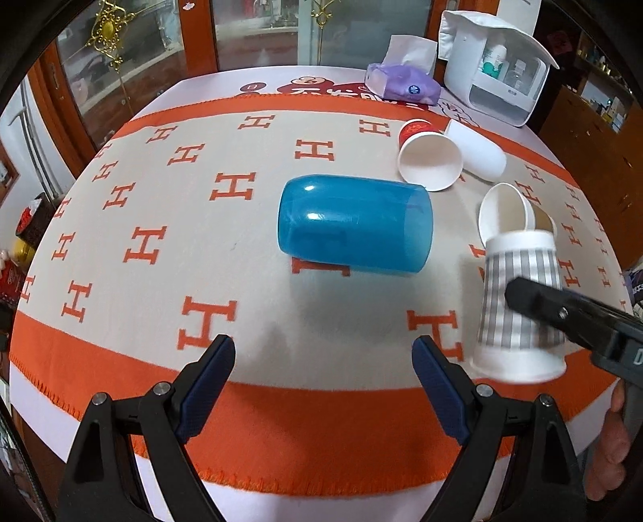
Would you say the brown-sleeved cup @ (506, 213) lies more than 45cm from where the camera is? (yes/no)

No

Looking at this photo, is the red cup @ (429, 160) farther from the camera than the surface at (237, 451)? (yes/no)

Yes

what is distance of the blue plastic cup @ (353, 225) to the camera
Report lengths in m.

Estimated at 0.154m.

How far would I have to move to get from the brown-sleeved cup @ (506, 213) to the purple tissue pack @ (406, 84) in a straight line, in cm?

Roughly 34.7cm.

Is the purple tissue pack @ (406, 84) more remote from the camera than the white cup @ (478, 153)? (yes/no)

Yes

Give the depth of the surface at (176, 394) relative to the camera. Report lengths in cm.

Its depth is about 6.7cm.

